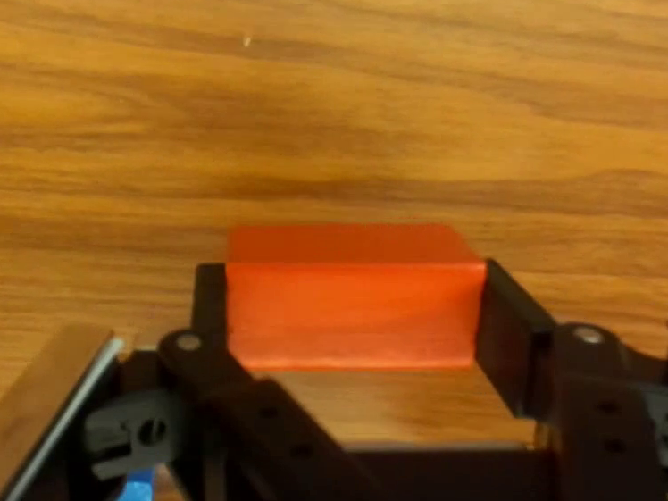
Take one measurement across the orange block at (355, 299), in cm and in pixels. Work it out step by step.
True size ≈ 3.8 cm
Endpoints: (355, 225), (356, 368)
Apparent size = √((356 − 355)² + (368 − 225)²) = 143 px
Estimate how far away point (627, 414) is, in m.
0.09
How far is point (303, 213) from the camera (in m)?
0.21
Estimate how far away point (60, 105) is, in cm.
19.5
